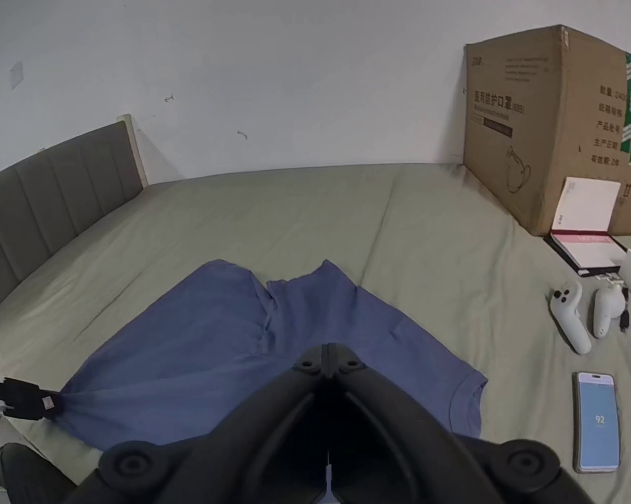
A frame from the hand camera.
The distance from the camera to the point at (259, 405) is 7.3 centimeters.
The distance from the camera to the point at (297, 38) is 86.8 centimeters.
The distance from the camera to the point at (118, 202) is 107.2 centimeters.
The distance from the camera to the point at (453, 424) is 25.4 centimeters.
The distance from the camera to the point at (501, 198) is 72.1 centimeters.
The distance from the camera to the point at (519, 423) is 23.8 centimeters.
